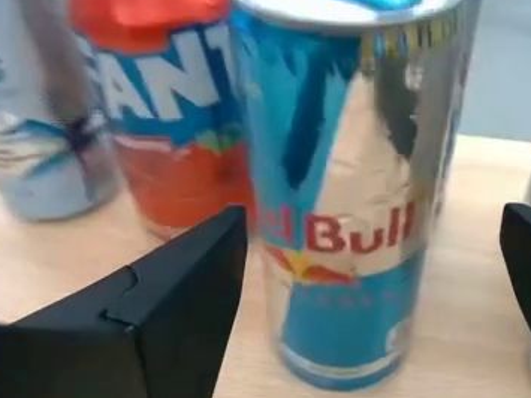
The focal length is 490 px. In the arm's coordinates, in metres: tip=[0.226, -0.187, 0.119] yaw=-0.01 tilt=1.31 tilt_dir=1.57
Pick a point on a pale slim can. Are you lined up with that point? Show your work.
Pale slim can: pixel (17, 62)
Spot straight below the gripper: below the image
Gap right in the image ≈ -0.132 m
Gap up in the image ≈ 0.088 m
Image right, in the arm's axes = (cos(yaw), sin(yaw)) = (cos(-0.01), sin(-0.01)) = (1.000, -0.010)
Image up, in the arm's axes = (-sin(yaw), cos(yaw)) = (0.010, 1.000)
Move = gap right × image right + gap up × image up = -0.132 × (1.000, -0.010) + 0.088 × (0.010, 1.000) = (-0.131, 0.089) m
Goal = tip + move = (0.226, -0.187) + (-0.131, 0.089) = (0.095, -0.098) m
Distance to move = √((-0.131)² + 0.089²) = 0.158 m
Lined up (within 0.02 m)? 0.158 ≥ 0.02, so no
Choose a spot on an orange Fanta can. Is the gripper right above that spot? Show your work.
Orange Fanta can: pixel (151, 77)
Spot straight below the gripper: below the image
Gap right in the image ≈ -0.071 m
Gap up in the image ≈ 0.063 m
Image right, in the arm's axes = (cos(yaw), sin(yaw)) = (cos(-0.01), sin(-0.01)) = (1.000, -0.010)
Image up, in the arm's axes = (-sin(yaw), cos(yaw)) = (0.010, 1.000)
Move = gap right × image right + gap up × image up = -0.071 × (1.000, -0.010) + 0.063 × (0.010, 1.000) = (-0.070, 0.064) m
Goal = tip + move = (0.226, -0.187) + (-0.070, 0.064) = (0.156, -0.123) m
Distance to move = √((-0.070)² + 0.064²) = 0.095 m
Lined up (within 0.02 m)? 0.095 ≥ 0.02, so no
